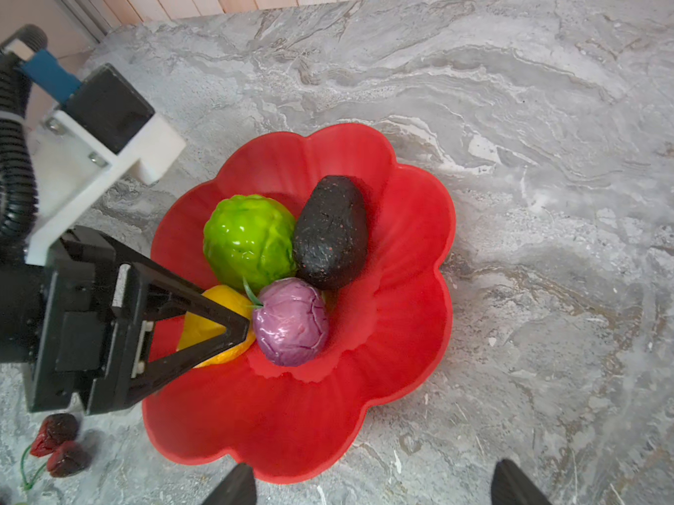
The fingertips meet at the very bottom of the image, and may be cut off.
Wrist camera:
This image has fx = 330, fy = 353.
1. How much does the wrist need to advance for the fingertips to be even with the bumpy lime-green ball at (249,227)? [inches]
That'd be 6.5 inches.
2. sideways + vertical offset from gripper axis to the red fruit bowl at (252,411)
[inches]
It's 3.2 inches to the left and 3.5 inches down in the gripper's frame.
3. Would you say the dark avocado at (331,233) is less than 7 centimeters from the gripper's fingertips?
no
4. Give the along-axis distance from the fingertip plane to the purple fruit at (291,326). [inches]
4.9 inches from the fingertips.
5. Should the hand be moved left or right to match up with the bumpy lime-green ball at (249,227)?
Left, I think.
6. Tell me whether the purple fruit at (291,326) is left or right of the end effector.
Hmm, left.
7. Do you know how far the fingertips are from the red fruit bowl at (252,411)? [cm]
That's about 16.3 centimeters.
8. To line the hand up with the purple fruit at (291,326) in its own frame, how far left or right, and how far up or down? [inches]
The sideways and vertical offset from the gripper's axis to the purple fruit at (291,326) is 1.9 inches to the left and 1.2 inches down.
